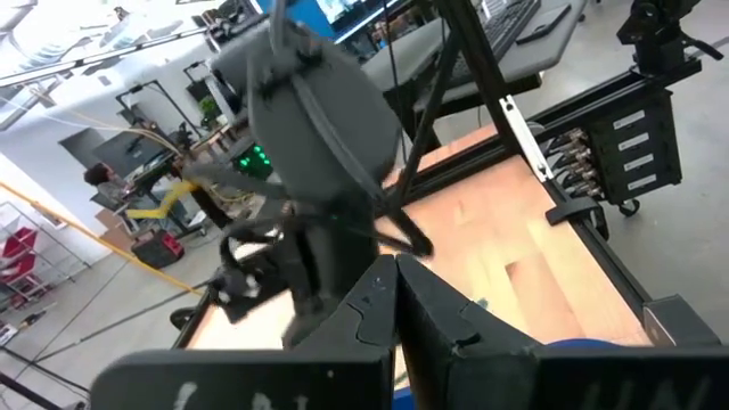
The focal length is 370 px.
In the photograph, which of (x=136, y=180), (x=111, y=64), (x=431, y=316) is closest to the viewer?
(x=431, y=316)

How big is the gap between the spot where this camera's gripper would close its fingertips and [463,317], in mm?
44

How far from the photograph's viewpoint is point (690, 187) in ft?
4.698

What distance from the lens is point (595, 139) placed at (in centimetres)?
61.6

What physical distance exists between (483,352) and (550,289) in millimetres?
401

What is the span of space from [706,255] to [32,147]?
6.249 meters

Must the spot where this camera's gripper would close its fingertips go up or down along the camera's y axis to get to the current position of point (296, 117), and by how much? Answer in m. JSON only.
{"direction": "up", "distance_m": 0.060}

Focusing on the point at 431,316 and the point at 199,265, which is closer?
the point at 431,316

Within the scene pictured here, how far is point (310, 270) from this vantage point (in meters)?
0.241

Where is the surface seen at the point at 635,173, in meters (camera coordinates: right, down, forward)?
(0.465, -0.060, 0.635)

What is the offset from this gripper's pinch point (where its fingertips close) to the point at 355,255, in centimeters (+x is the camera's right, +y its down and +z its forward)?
(-1.8, 1.1, 12.7)

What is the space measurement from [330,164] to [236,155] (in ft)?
17.000

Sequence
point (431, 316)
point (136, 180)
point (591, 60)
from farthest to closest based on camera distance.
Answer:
1. point (136, 180)
2. point (591, 60)
3. point (431, 316)

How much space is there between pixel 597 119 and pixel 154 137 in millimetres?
4917

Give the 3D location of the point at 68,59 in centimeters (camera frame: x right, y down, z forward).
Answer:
(-379.1, -188.7, 462.5)

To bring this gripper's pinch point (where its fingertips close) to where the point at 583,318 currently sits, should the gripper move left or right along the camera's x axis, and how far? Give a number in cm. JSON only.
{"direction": "right", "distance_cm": 20.2}

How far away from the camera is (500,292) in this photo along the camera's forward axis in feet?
1.438

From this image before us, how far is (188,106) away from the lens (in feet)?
17.848

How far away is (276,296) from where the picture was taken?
24.1 cm

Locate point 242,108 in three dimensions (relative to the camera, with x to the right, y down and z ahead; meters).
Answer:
(-0.076, -0.061, 0.224)

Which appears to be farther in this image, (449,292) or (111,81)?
(111,81)

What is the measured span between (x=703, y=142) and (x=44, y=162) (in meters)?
6.244

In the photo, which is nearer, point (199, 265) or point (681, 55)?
point (681, 55)

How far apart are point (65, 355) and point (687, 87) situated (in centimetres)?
549.6

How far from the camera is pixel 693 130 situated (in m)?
1.657

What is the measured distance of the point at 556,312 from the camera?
0.379 meters

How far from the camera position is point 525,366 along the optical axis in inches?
1.51
